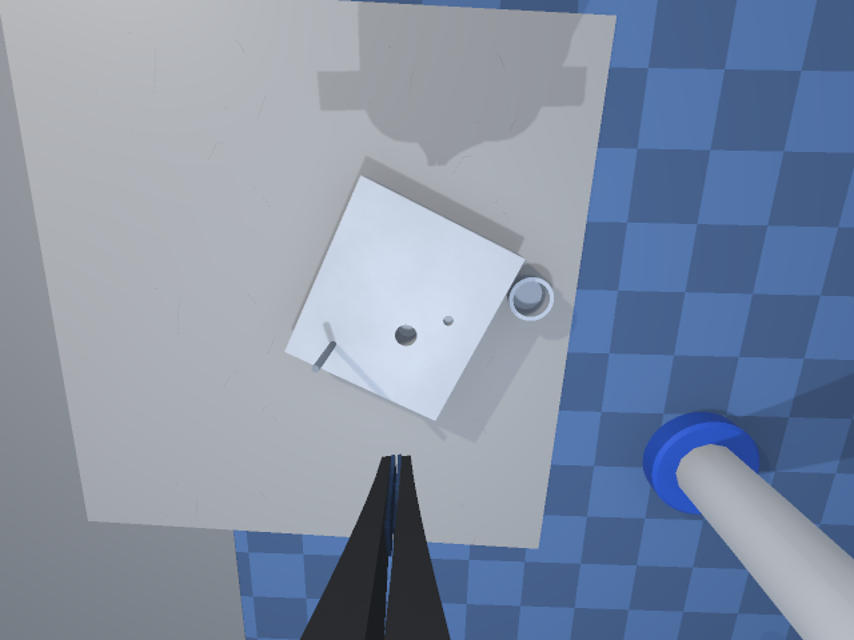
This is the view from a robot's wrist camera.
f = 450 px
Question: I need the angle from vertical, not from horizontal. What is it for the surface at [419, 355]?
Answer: 90 deg

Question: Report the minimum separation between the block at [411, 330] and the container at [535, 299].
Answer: 0.5 centimetres

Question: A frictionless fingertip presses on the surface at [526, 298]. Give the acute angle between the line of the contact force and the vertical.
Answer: 0 deg

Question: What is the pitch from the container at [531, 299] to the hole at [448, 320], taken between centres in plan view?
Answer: 6.5 centimetres

